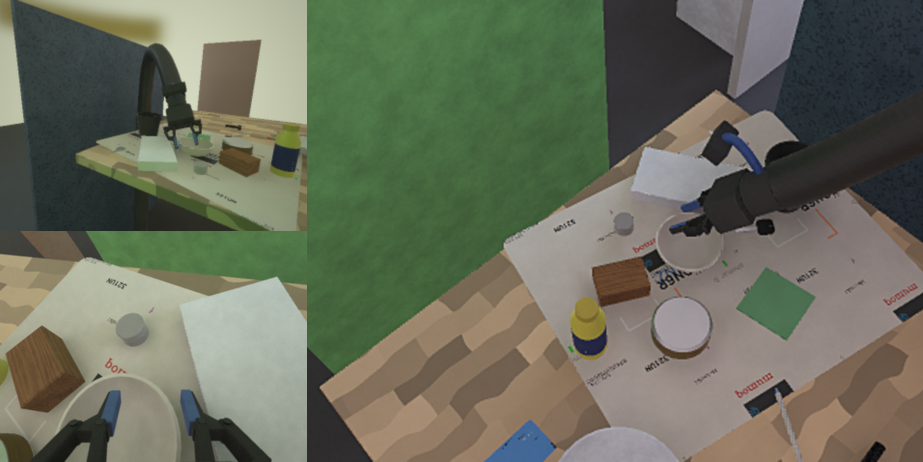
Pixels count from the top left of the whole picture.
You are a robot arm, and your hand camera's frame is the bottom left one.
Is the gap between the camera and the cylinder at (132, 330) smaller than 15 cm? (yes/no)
no
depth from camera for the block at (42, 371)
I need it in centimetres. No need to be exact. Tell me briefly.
The range from the camera to the block at (42, 371) is 18 cm.
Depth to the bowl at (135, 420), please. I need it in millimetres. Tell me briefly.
From the lens, the bowl at (135, 420) is about 165 mm away.
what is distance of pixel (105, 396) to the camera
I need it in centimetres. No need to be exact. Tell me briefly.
Seen from the camera, pixel (105, 396) lies at a depth of 17 cm.
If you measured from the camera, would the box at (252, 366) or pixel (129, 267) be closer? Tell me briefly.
Between the box at (252, 366) and pixel (129, 267), the lens is nearest to the box at (252, 366).
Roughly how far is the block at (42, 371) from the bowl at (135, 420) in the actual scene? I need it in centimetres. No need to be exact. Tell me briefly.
Going straight from the block at (42, 371) to the bowl at (135, 420) covers 10 cm.
